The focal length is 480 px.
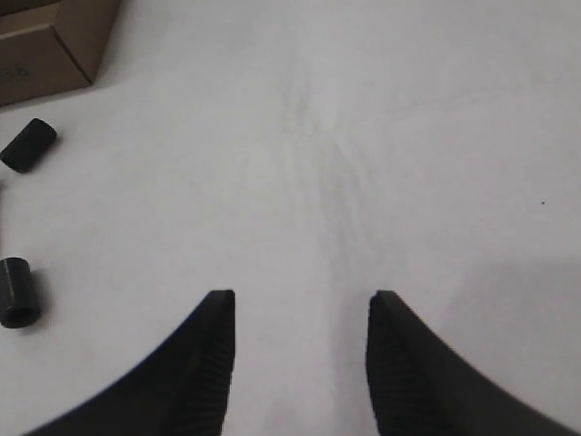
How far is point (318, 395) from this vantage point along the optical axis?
0.194 metres

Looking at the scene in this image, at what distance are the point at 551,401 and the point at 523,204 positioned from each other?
0.086 metres

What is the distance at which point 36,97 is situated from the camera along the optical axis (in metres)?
0.374

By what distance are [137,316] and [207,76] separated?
0.595ft

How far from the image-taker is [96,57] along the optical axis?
1.237 feet

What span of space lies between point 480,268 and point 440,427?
14.9 cm

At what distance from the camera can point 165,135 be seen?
0.313 meters

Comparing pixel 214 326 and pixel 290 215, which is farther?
pixel 290 215

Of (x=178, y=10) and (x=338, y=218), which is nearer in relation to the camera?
(x=338, y=218)

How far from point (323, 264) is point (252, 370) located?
0.057 metres

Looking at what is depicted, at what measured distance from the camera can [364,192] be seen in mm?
246

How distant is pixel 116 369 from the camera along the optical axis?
0.223 m

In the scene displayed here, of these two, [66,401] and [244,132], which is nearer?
[66,401]

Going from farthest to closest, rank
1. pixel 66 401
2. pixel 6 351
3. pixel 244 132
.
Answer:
1. pixel 244 132
2. pixel 6 351
3. pixel 66 401

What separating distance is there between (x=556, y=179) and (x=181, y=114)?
22.7 cm

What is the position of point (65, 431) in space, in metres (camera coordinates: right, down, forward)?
(-0.030, 0.028, 0.066)

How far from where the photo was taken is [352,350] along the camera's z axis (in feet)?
0.657

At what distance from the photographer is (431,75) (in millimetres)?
283

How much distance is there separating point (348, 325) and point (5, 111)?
32.5cm

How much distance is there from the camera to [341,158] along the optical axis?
263 mm

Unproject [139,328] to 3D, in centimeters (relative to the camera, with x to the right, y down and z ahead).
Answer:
(-7.1, 5.2, 23.3)

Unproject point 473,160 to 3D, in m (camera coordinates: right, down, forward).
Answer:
(0.093, -0.029, 0.240)

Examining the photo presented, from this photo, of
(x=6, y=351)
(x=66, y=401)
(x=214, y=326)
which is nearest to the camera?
(x=214, y=326)
